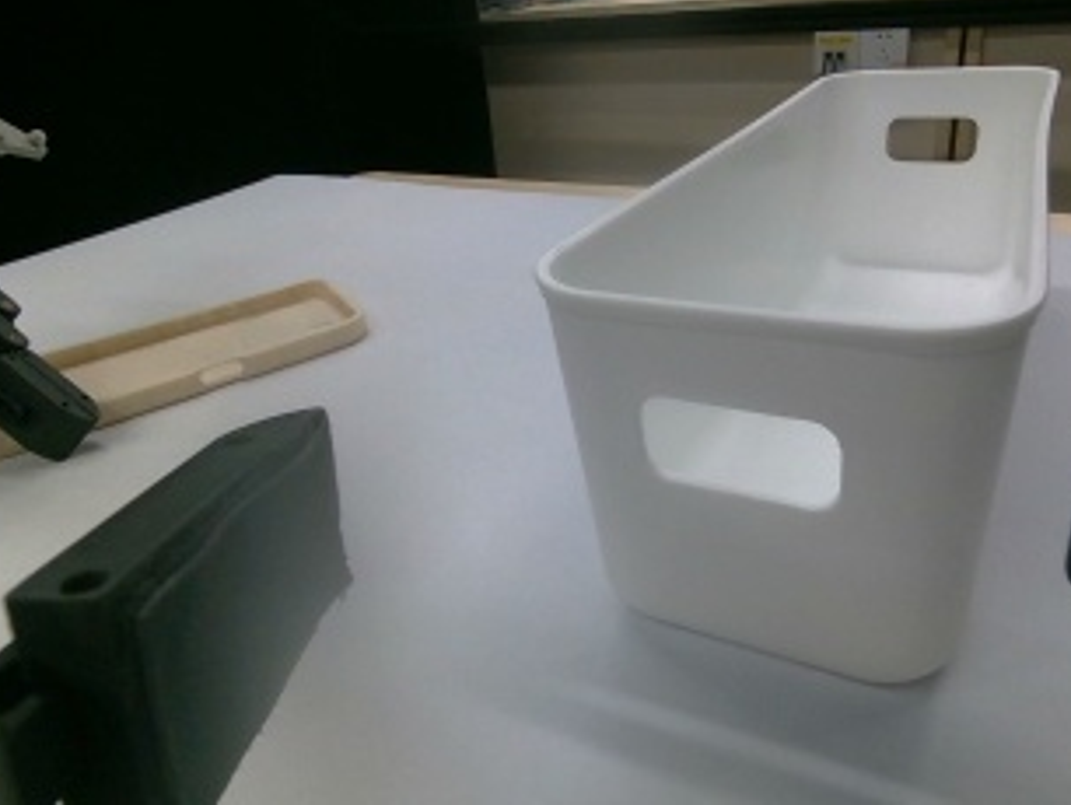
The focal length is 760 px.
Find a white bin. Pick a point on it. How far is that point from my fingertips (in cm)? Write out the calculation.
Where the fingertips would meet: at (691, 441), depth ≈ 11.2 cm
White bin: at (859, 362), depth ≈ 12.8 cm
Ahead = object depth - fingertip depth = 12.8 - 11.2 = 1.6 cm
Right of the fingertips ≈ 3.0 cm
Down from the fingertips ≈ -1.2 cm
Distance = sqrt(ahead^2 + right^2 + down^2) = sqrt(1.6^2 + 3.0^2 + (-1.2)^2) = 3.6 cm
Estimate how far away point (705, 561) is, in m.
0.17
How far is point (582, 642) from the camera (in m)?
0.20
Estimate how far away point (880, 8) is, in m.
1.06
